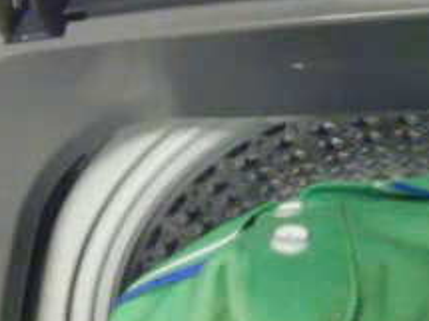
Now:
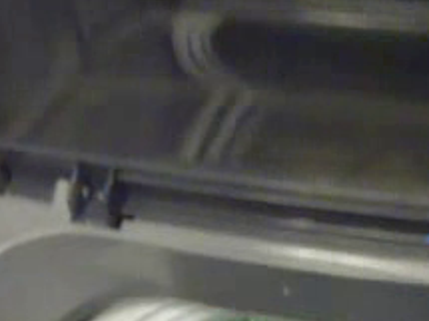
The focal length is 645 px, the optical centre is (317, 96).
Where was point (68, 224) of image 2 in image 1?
[3, 47]
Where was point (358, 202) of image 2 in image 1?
out of view
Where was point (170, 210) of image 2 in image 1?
out of view
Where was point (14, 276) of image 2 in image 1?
out of view
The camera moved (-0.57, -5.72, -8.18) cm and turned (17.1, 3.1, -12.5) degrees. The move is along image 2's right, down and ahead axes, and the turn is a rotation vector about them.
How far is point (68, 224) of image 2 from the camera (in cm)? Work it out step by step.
Same point in image 1: (3, 47)
Lens distortion: too large to triangulate
Estimated depth ≈ 30.7 cm
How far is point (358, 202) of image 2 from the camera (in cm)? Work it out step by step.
Same point in image 1: out of view, so can't triangulate
Estimated depth ≈ 28.8 cm
